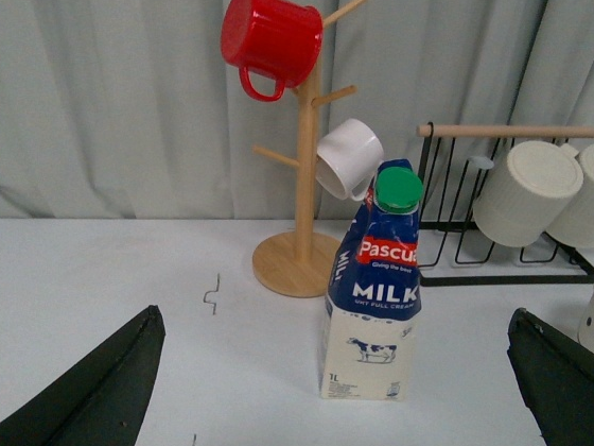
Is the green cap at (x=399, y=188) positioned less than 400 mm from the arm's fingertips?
yes

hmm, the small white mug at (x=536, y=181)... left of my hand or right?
right

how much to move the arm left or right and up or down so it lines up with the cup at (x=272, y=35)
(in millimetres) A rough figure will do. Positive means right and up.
(-23, 29)

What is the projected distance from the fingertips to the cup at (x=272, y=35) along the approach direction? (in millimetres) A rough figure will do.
300

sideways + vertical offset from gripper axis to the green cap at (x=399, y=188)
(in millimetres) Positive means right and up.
(63, -49)

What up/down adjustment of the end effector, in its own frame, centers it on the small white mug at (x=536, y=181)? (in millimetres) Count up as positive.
-104

